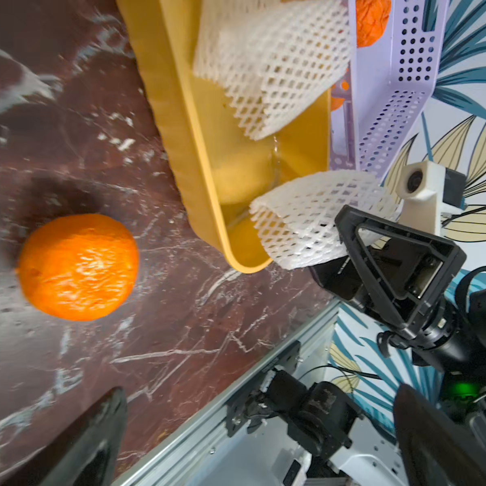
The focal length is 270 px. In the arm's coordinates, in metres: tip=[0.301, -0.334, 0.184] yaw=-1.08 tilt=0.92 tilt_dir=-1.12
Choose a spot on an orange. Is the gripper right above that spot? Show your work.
Orange: pixel (78, 265)
Going straight down, the gripper lands at: (96, 270)
Offset right in the picture ≈ -0.007 m
Offset up in the picture ≈ 0.006 m
Picture right, in the arm's axes = (cos(yaw), sin(yaw)) = (cos(-1.08), sin(-1.08)) = (0.471, -0.882)
Picture up, in the arm's axes = (-sin(yaw), cos(yaw)) = (0.882, 0.471)
Move = offset right × picture right + offset up × picture up = -0.007 × (0.471, -0.882) + 0.006 × (0.882, 0.471) = (0.002, 0.009) m
Goal = tip + move = (0.301, -0.334) + (0.002, 0.009) = (0.303, -0.325) m
Length of the move = √(0.002² + 0.009²) = 0.009 m
Lined up (within 0.02 m)? 0.009 < 0.02, so yes
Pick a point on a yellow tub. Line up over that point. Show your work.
Yellow tub: pixel (224, 171)
Going straight down, the gripper lands at: (96, 270)
Offset right in the picture ≈ 0.144 m
Offset up in the picture ≈ 0.019 m
Picture right, in the arm's axes = (cos(yaw), sin(yaw)) = (cos(-1.08), sin(-1.08)) = (0.471, -0.882)
Picture up, in the arm's axes = (-sin(yaw), cos(yaw)) = (0.882, 0.471)
Move = offset right × picture right + offset up × picture up = 0.144 × (0.471, -0.882) + 0.019 × (0.882, 0.471) = (0.085, -0.118) m
Goal = tip + move = (0.301, -0.334) + (0.085, -0.118) = (0.386, -0.452) m
Length of the move = √(0.085² + (-0.118)²) = 0.145 m
Lined up before moving (within 0.02 m)? 0.145 ≥ 0.02, so no
